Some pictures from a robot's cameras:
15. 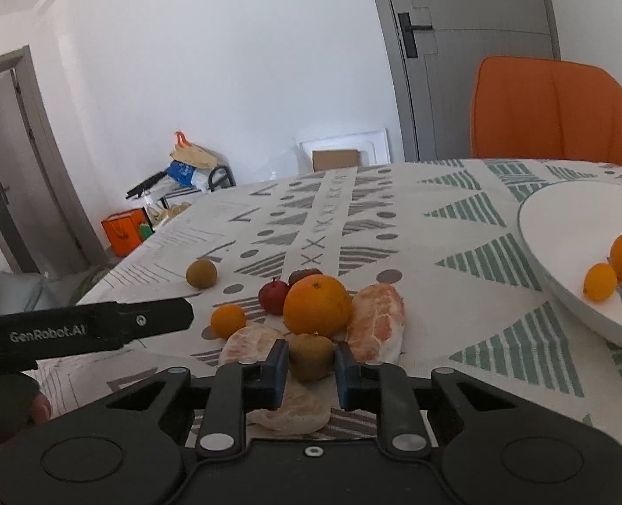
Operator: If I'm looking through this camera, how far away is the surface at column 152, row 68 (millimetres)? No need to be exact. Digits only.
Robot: 1589
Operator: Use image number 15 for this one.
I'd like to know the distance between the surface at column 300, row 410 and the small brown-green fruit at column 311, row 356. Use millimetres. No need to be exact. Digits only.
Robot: 30
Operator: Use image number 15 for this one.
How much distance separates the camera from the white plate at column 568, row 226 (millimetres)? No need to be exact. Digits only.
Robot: 194
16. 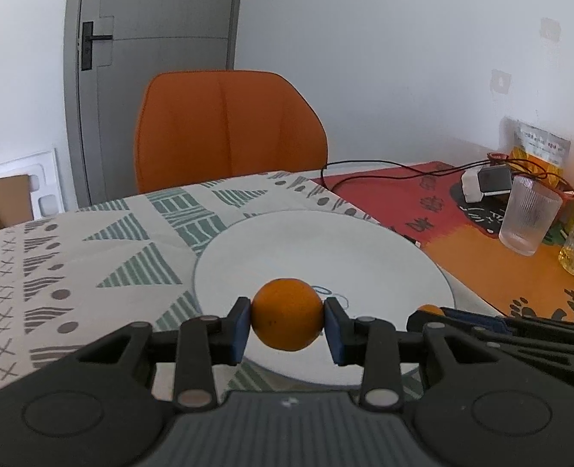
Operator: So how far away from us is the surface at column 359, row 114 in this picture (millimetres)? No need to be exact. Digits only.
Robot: 971
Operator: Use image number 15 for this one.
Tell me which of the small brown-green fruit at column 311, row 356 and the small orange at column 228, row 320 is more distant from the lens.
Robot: small orange
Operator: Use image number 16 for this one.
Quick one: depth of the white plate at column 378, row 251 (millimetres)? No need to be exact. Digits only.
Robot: 300
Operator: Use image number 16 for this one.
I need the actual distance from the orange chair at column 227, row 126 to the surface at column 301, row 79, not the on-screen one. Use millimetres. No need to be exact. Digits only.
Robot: 594
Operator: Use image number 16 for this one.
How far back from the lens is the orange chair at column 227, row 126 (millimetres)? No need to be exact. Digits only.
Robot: 712
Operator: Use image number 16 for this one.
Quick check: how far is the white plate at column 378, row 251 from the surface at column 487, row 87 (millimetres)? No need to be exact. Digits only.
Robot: 614
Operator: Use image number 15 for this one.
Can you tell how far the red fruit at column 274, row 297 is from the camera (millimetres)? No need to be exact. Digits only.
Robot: 216
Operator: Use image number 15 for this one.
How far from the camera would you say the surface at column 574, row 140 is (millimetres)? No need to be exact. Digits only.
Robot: 501
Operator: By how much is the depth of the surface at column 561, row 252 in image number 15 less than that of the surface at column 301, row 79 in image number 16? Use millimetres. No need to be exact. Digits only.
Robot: 973
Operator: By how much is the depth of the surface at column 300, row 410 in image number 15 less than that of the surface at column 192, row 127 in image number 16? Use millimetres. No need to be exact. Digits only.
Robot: 503
